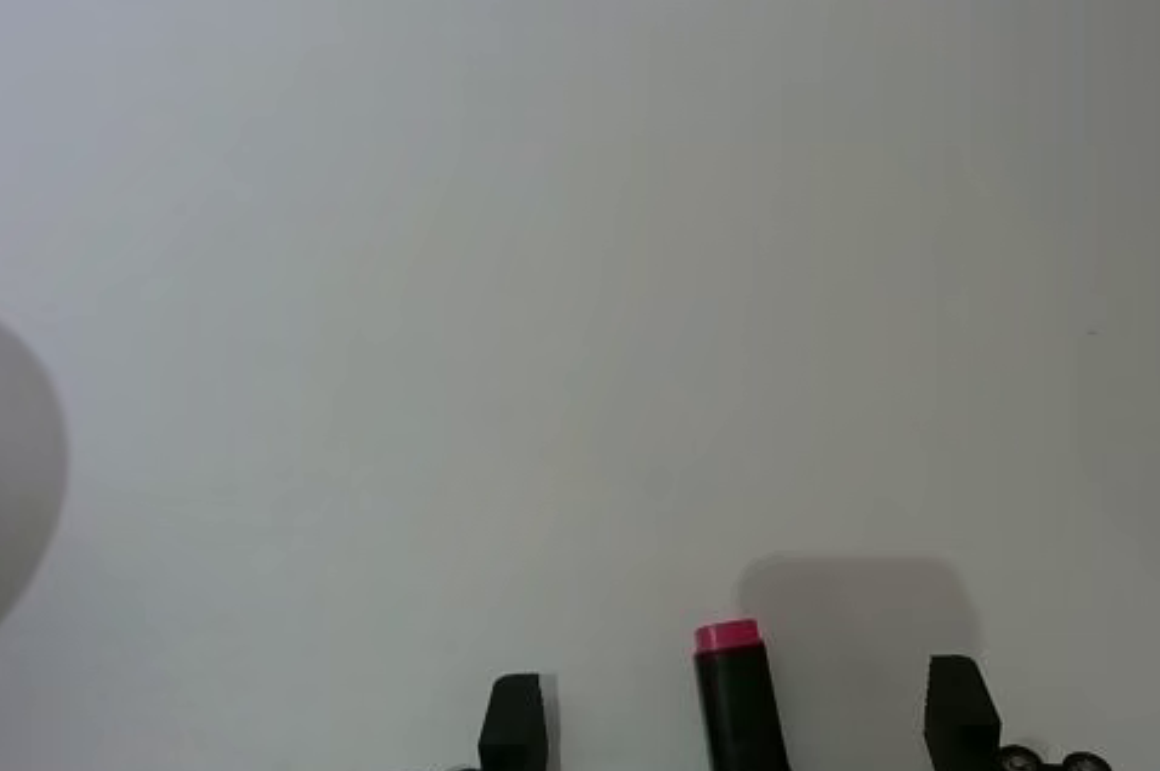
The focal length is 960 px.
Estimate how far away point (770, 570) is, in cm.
20.9
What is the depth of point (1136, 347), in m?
0.242
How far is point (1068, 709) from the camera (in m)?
0.207
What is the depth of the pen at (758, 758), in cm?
18.5
